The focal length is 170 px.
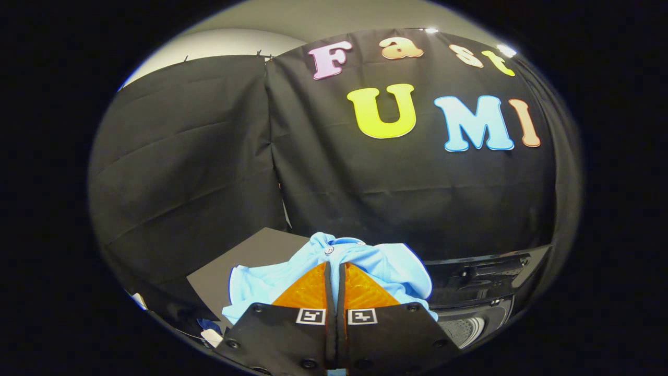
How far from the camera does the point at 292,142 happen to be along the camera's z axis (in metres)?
0.845

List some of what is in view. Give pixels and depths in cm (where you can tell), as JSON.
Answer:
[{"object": "black cloth wall", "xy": [219, 173], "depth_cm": 65.0}, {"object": "pale perforated drum", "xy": [465, 329]}, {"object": "flat black board", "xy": [246, 261], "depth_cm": 30.0}]

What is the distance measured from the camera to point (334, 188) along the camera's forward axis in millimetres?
897

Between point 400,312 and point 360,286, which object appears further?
point 360,286

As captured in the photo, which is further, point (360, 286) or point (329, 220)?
point (329, 220)

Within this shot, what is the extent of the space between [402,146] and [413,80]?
399 millimetres

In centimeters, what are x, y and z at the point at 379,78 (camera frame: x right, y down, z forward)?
(20.0, -66.3, 63.7)

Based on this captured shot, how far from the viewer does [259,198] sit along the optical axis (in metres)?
0.821

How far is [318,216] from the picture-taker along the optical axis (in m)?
0.965

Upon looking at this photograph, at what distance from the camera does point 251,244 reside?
36.8 cm

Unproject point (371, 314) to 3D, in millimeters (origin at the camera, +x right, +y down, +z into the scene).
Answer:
(15, 63, 59)

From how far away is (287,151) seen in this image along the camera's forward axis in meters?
0.860

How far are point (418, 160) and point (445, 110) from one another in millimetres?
306

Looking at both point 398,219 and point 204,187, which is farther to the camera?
point 398,219

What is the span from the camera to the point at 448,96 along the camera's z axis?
1.704 feet

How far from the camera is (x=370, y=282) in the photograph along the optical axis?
99mm

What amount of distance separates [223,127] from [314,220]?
2.525 ft

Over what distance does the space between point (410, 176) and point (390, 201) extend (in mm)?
168
